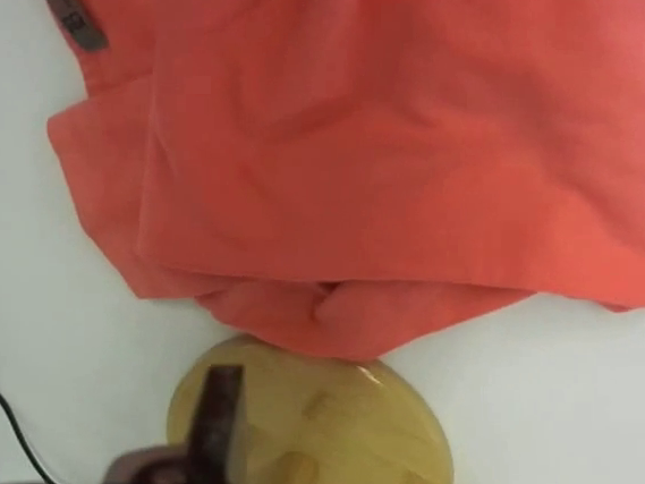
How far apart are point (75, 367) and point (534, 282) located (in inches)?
10.99

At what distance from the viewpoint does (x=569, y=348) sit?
1.280 feet

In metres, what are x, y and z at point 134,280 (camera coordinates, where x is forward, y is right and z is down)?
(0.429, -0.098, 0.020)

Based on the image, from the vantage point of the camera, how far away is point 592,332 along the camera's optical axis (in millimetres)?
384

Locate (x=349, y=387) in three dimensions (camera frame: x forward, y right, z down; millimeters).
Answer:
(419, 14, 74)

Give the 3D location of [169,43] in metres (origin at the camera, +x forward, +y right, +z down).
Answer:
(0.350, -0.064, -0.082)

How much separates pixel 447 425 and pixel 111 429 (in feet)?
0.681

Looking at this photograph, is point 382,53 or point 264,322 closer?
point 382,53

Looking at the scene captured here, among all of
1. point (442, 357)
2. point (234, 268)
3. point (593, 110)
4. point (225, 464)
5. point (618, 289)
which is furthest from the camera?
point (442, 357)

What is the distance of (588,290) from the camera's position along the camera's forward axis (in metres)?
0.345

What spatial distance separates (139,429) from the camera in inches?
19.50

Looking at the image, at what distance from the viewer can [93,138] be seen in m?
0.402

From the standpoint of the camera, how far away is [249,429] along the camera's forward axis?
44.3 centimetres

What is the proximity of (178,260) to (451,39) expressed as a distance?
0.159m

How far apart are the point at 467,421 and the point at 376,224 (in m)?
0.129

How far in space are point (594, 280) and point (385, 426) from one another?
0.137 meters

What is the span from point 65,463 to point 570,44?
398mm

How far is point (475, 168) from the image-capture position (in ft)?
1.137

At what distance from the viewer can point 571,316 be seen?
0.383 metres

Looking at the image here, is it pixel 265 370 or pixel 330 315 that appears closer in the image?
pixel 330 315

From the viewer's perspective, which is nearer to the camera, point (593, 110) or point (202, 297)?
point (593, 110)

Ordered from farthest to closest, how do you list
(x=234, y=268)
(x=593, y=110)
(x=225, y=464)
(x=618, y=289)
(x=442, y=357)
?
1. (x=442, y=357)
2. (x=234, y=268)
3. (x=618, y=289)
4. (x=593, y=110)
5. (x=225, y=464)

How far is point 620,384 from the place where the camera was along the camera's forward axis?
1.285 ft
